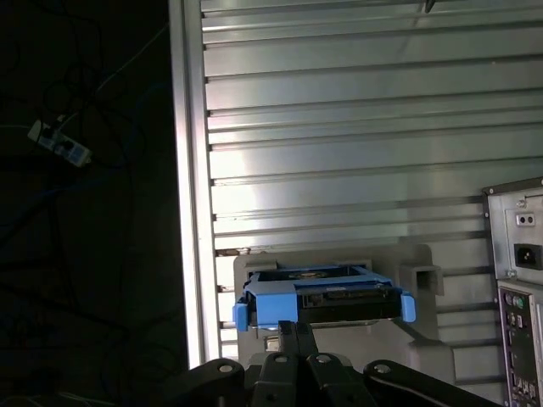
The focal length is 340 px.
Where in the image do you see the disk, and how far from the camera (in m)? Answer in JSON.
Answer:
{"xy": [322, 306], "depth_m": 0.218}

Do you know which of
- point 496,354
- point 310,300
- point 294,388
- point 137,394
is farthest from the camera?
point 137,394

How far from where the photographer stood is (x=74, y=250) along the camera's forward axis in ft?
3.919

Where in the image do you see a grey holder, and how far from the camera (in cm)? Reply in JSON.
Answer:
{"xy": [420, 281], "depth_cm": 35.5}

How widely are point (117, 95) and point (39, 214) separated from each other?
0.518 metres

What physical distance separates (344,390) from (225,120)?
0.337m

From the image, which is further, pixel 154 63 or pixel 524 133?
pixel 154 63

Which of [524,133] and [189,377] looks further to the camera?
[524,133]

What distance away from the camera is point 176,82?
1.262 feet

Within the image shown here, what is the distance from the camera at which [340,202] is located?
0.378 meters

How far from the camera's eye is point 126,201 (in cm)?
120.8

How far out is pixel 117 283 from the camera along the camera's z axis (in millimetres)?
1192

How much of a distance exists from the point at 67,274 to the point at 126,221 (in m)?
0.282

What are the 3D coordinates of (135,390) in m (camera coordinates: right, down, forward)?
(-0.484, 0.650, 1.181)

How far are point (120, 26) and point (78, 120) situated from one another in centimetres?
39.1

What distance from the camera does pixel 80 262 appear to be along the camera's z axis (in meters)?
1.193

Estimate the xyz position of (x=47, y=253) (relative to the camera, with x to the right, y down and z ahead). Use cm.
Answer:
(-80.2, 16.5, 119.1)

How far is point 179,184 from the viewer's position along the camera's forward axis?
380 mm

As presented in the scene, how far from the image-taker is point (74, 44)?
1243 millimetres
